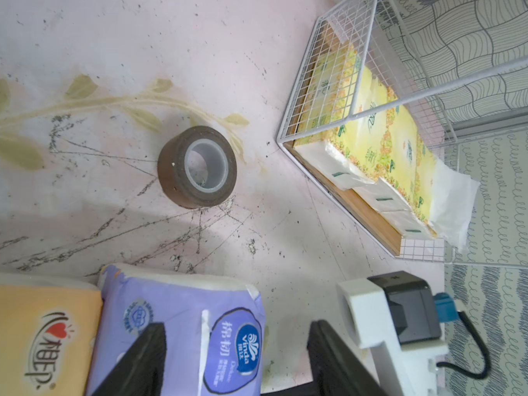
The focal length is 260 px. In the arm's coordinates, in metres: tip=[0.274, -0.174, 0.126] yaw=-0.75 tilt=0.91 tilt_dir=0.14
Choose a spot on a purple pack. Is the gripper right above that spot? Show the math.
Purple pack: at (210, 312)
Spot straight below the gripper: (172, 307)
Error right in the picture ≈ 0.022 m
Error up in the picture ≈ -0.004 m
Picture right, in the arm's axes = (cos(yaw), sin(yaw)) = (cos(-0.75), sin(-0.75)) = (0.732, -0.682)
Picture up, in the arm's axes = (-sin(yaw), cos(yaw)) = (0.682, 0.732)
Move = error right × picture right + error up × picture up = 0.022 × (0.732, -0.682) + (-0.004) × (0.682, 0.732) = (0.013, -0.018) m
Goal = tip + move = (0.274, -0.174) + (0.013, -0.018) = (0.287, -0.192) m
Distance to move = √(0.013² + (-0.018)²) = 0.022 m
Lined up (within 0.02 m)? 0.022 ≥ 0.02, so no
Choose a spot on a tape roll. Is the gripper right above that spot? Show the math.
Tape roll: at (197, 163)
Spot straight below the gripper: (172, 307)
Error right in the picture ≈ 0.032 m
Error up in the picture ≈ 0.087 m
Picture right, in the arm's axes = (cos(yaw), sin(yaw)) = (cos(-0.75), sin(-0.75)) = (0.732, -0.682)
Picture up, in the arm's axes = (-sin(yaw), cos(yaw)) = (0.682, 0.732)
Move = error right × picture right + error up × picture up = 0.032 × (0.732, -0.682) + 0.087 × (0.682, 0.732) = (0.083, 0.042) m
Goal = tip + move = (0.274, -0.174) + (0.083, 0.042) = (0.357, -0.132) m
Distance to move = √(0.083² + 0.042²) = 0.093 m
Lined up (within 0.02 m)? 0.093 ≥ 0.02, so no
